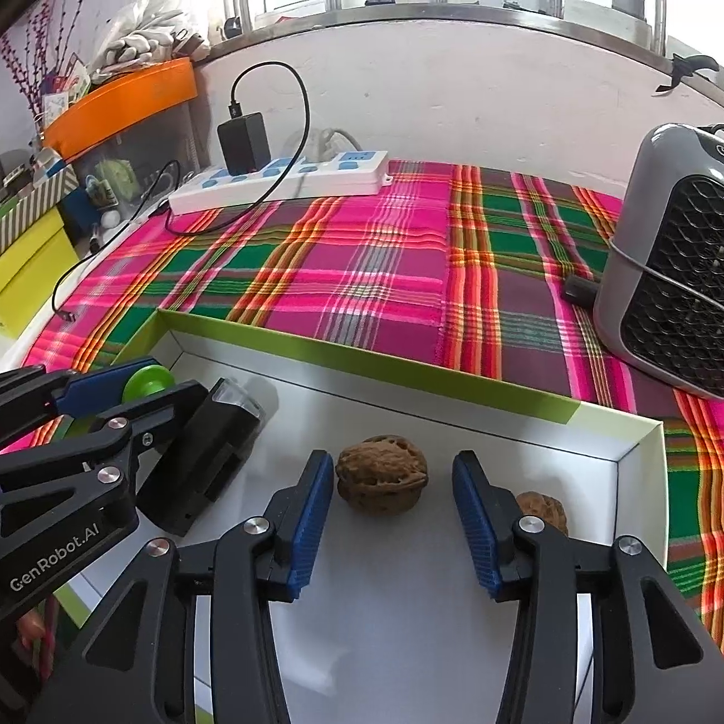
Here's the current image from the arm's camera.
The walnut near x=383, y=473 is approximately 30 mm in width.
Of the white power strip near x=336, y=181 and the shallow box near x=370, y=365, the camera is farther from the white power strip.
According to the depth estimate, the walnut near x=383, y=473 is 105 mm from the camera.
